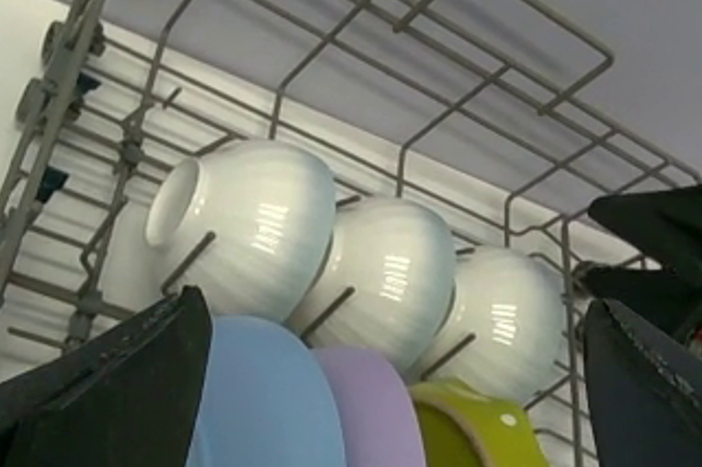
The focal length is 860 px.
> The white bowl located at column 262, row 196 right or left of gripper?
Left.
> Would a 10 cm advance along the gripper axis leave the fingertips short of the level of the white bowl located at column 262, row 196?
Yes.
